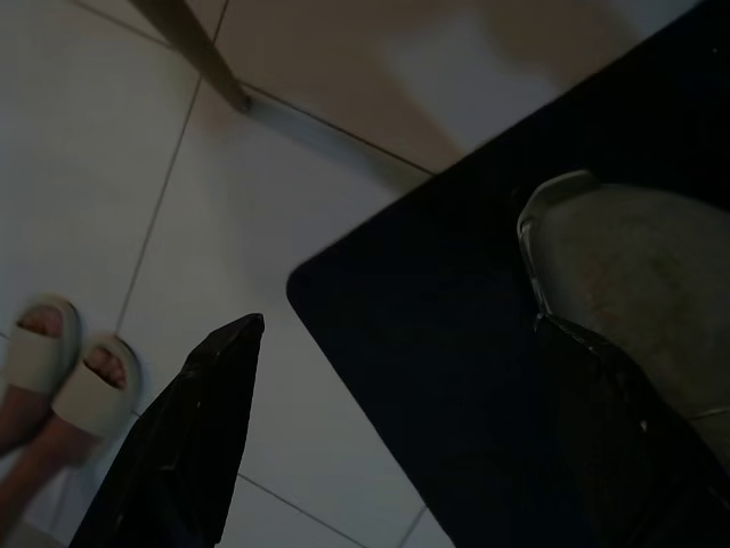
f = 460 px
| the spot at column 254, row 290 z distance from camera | 55.9 centimeters |
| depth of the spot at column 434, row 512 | 59.4 centimeters |
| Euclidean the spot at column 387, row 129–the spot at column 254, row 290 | 24.6 centimeters |
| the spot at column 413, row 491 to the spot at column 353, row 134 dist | 45.1 centimeters |
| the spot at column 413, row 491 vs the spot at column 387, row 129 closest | The spot at column 387, row 129 |
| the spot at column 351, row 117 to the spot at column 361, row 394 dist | 32.6 centimeters |
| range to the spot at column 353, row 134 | 50.6 centimeters |
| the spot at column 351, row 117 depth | 50.1 centimeters |
